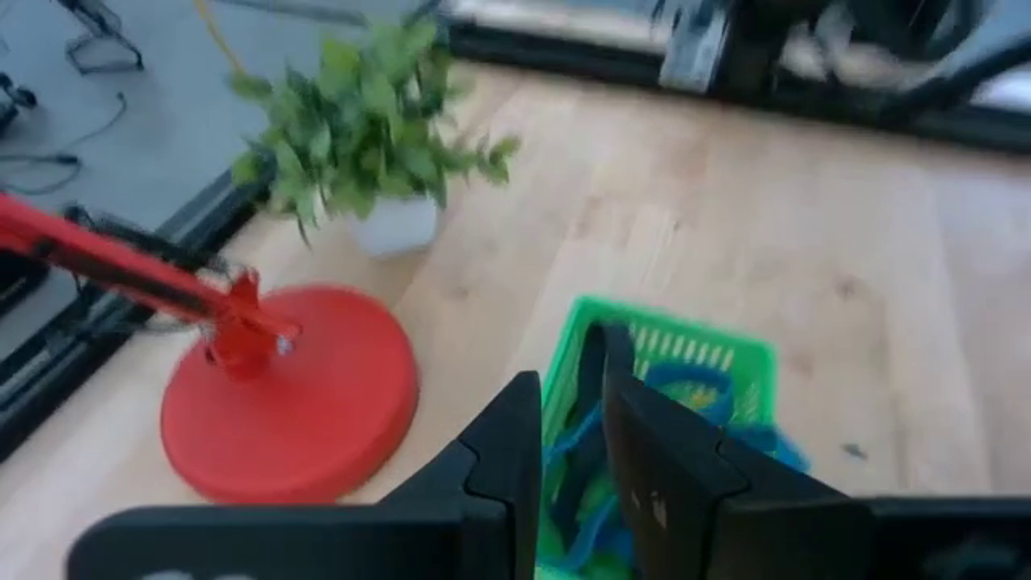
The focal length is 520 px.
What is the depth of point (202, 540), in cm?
3.6
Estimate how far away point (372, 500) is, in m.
0.285
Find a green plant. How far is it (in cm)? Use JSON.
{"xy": [351, 142], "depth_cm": 29.5}
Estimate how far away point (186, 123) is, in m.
2.071
